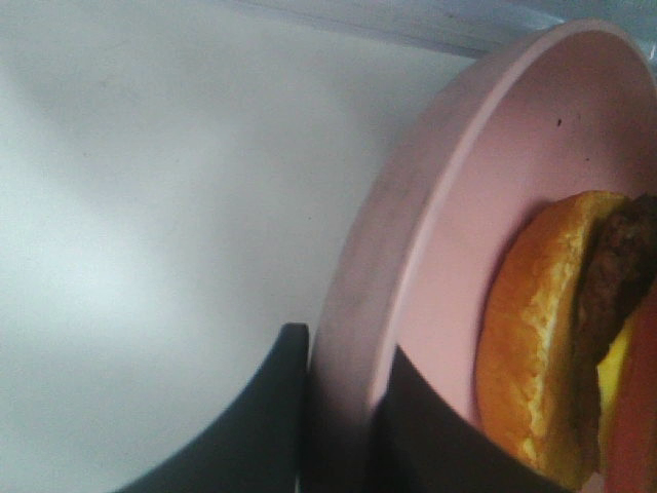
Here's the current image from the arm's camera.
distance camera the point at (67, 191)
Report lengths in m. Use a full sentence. Seen from the camera, the point at (67, 191) lies at a depth of 0.174 metres.
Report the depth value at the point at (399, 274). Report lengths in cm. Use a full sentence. From where the picture was taken, the point at (399, 274) is about 8.7 centimetres away.
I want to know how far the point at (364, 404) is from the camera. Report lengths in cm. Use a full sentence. In camera coordinates, the point at (364, 404) has a depth of 8.5 centimetres.
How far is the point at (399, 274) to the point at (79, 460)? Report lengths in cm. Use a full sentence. The distance of the point at (399, 274) from the point at (79, 460) is about 16.8 centimetres.
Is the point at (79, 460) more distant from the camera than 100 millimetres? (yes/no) yes
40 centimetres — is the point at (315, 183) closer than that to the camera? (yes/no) yes
